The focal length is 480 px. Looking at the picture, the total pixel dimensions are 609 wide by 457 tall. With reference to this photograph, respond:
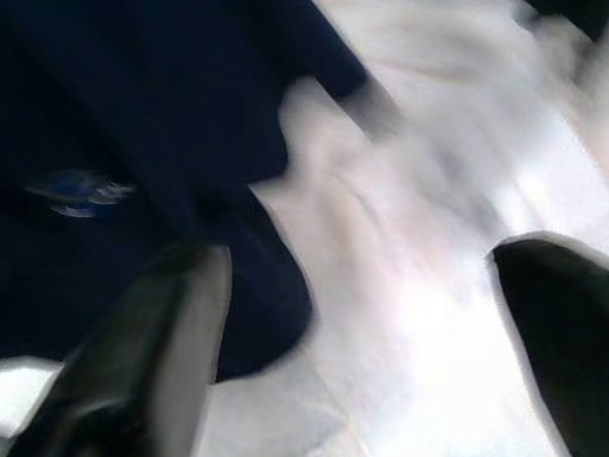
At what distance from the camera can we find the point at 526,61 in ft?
2.684

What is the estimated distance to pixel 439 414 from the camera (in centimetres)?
65.4

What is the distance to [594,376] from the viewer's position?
0.071 meters

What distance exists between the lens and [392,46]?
32.93 inches

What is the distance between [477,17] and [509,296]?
88.2 cm

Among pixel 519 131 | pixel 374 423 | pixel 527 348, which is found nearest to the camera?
pixel 527 348

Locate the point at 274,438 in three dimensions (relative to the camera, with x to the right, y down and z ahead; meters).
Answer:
(-0.040, 0.287, 0.656)

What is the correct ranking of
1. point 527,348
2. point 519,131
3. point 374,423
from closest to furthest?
point 527,348, point 374,423, point 519,131

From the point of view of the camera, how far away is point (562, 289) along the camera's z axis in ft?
0.263

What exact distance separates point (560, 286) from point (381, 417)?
0.631 m

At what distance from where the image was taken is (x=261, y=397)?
675 mm

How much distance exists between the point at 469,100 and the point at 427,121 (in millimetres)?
81

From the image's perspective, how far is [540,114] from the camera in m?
0.794

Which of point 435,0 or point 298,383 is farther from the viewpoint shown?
point 435,0

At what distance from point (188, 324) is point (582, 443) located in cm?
6.3

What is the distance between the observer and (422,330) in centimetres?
69.1

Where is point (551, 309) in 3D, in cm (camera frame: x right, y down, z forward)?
(4.2, 1.4, 8.3)

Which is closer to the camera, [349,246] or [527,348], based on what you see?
[527,348]

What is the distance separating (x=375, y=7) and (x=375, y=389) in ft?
2.142

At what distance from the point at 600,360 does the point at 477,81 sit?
832mm

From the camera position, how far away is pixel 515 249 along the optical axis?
96 millimetres

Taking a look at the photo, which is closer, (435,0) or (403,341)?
(403,341)

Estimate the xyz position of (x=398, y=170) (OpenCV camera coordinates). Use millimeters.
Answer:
(153, -96, 781)
